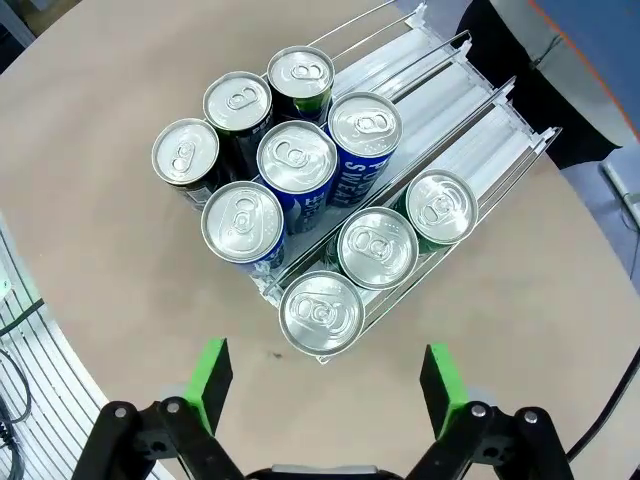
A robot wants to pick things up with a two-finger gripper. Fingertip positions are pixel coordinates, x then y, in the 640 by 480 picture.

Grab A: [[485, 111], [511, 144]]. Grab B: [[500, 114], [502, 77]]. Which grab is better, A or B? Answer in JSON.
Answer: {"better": "B", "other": "misses"}

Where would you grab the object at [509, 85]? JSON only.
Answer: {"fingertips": [[468, 102], [484, 121]]}

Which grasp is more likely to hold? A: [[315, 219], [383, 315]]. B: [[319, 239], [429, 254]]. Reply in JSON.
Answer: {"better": "A", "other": "finger_hits_object"}

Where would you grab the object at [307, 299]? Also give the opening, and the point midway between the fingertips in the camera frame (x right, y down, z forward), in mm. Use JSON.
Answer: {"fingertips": [[335, 214], [404, 294]], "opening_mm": 74, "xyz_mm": [36, 4, 248]}

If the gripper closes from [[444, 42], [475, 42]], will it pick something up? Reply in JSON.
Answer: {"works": true}

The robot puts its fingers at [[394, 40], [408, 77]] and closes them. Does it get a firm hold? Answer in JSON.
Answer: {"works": false, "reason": "misses"}

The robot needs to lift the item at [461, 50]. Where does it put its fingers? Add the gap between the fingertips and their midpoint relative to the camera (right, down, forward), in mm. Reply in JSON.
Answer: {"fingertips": [[428, 42], [438, 62]], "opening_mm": 34, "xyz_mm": [148, -253, 401]}

